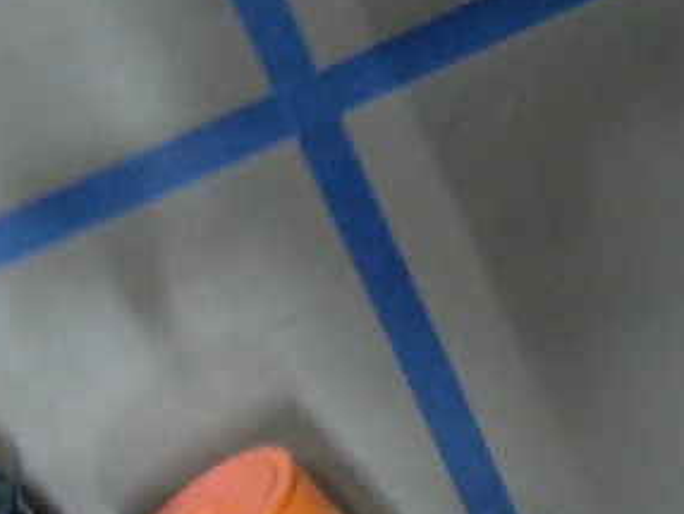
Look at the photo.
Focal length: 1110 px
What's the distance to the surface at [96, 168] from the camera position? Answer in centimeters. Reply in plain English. The camera is 21.9cm from the surface at [96, 168].
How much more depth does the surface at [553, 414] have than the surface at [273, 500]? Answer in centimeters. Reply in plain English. Roughly 3.4cm farther from the camera.
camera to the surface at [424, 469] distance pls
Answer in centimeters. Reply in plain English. About 24.0cm.
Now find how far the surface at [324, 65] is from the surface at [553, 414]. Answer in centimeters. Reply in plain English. Roughly 9.0cm.
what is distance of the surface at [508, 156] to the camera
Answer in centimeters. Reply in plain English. 22.5cm or so.
